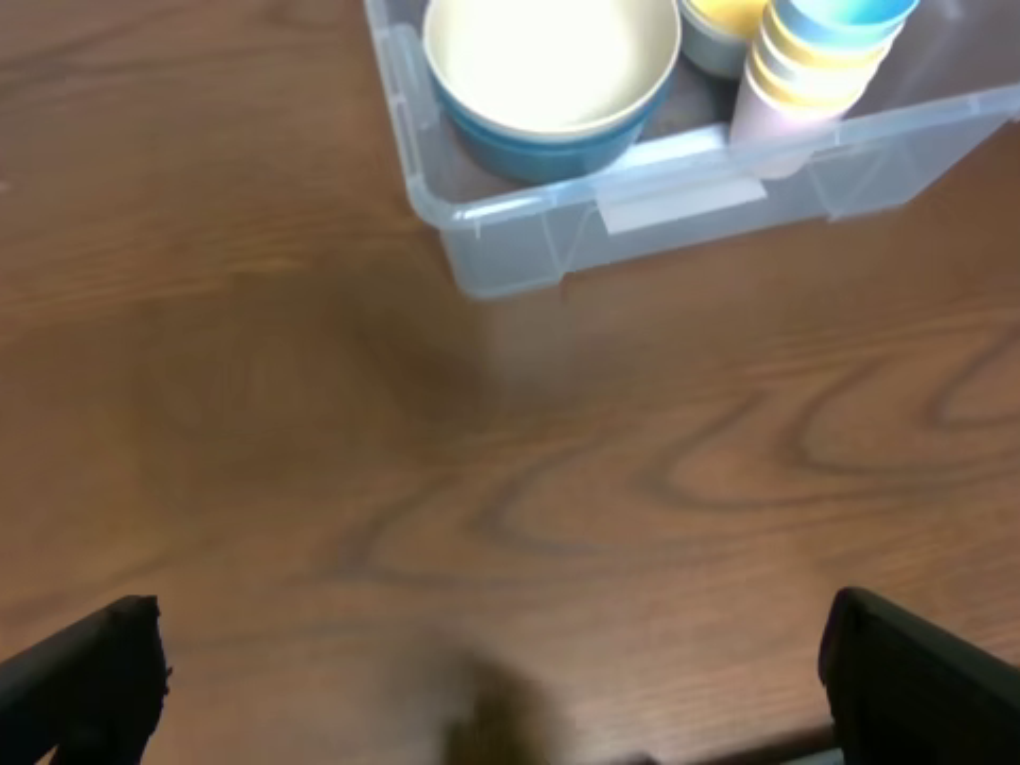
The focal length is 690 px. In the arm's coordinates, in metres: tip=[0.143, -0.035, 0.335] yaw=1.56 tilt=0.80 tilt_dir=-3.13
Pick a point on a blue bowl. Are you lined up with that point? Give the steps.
Blue bowl: at (538, 162)
Spot straight below the gripper: (492, 631)
Gap right in the picture ~ 0.031 m
Gap up in the picture ~ 0.290 m
Picture right, in the arm's axes = (cos(yaw), sin(yaw)) = (cos(1.56), sin(1.56)) = (0.011, 1.000)
Picture up, in the arm's axes = (-sin(yaw), cos(yaw)) = (-1.000, 0.011)
Move = gap right * picture right + gap up * picture up = 0.031 * (0.011, 1.000) + 0.290 * (-1.000, 0.011) = (-0.290, 0.034) m
New position = tip + move = (0.143, -0.035) + (-0.290, 0.034) = (-0.147, -0.001) m
Distance to move = sqrt((-0.290)**2 + 0.034**2) = 0.292 m
Lined up (within 0.02 m)? 0.292 >= 0.02, so no
